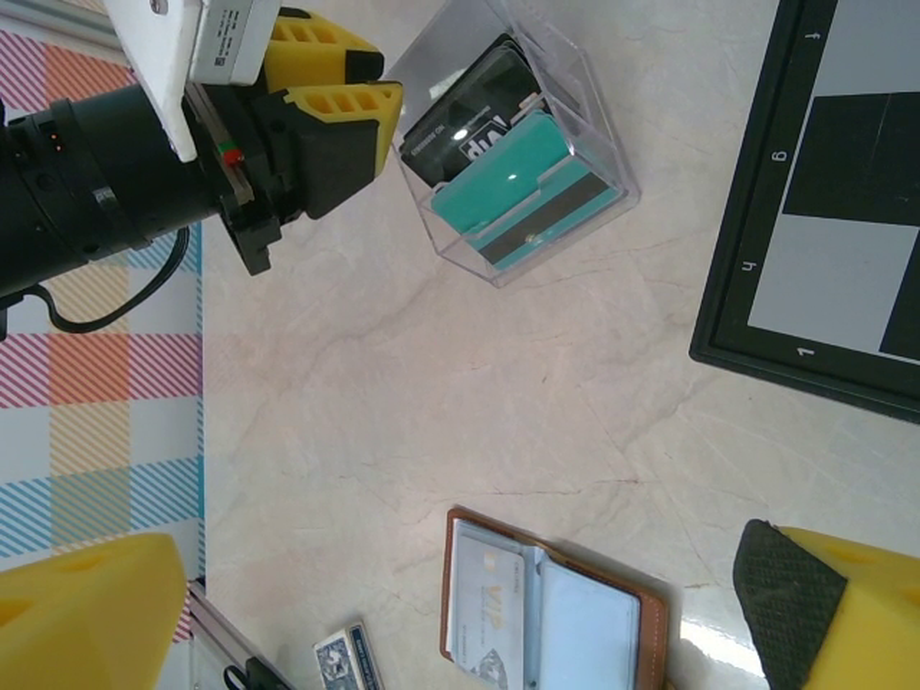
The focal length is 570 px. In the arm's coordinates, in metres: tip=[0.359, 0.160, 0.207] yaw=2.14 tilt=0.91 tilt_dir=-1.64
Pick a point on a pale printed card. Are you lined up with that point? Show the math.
Pale printed card: pixel (486, 611)
Spot straight below the gripper: (807, 439)
Gap right in the picture: about -0.176 m
Gap up in the picture: about -0.121 m
Picture right, in the arm's axes = (cos(yaw), sin(yaw)) = (cos(2.14), sin(2.14)) = (-0.539, 0.842)
Picture up, in the arm's axes = (-sin(yaw), cos(yaw)) = (-0.842, -0.539)
Move = gap right * picture right + gap up * picture up = -0.176 * (-0.539, 0.842) + (-0.121) * (-0.842, -0.539) = (0.197, -0.083) m
Target = tip + move = (0.359, 0.160) + (0.197, -0.083) = (0.556, 0.077) m
Distance to move = sqrt(0.197^2 + (-0.083)^2) = 0.214 m
Lined up (within 0.02 m)? 0.214 >= 0.02, so no
